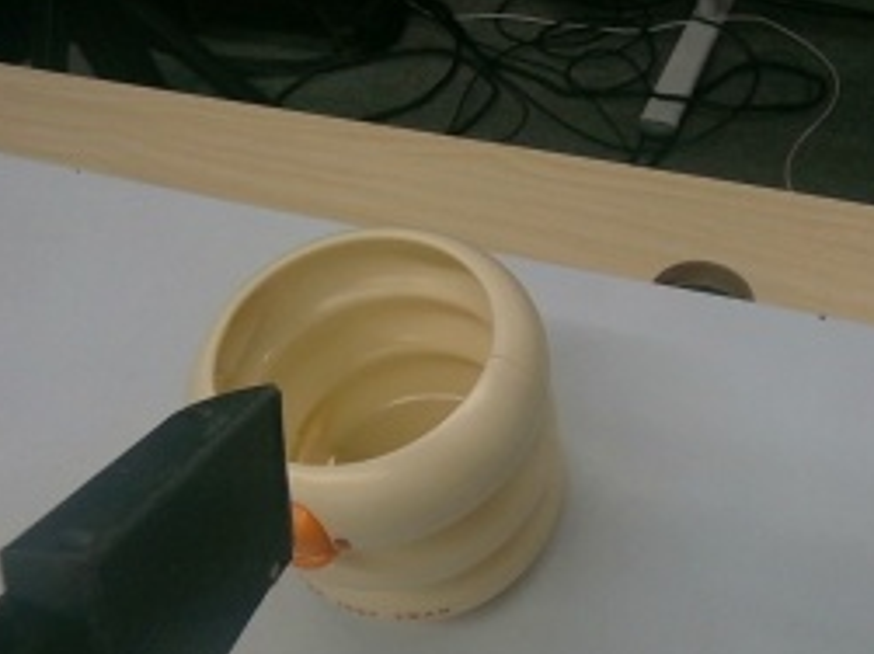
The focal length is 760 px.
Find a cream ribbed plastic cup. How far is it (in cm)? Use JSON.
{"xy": [384, 325], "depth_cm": 25.5}
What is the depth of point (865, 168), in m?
1.297
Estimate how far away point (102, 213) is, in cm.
39.4
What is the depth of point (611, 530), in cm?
27.3
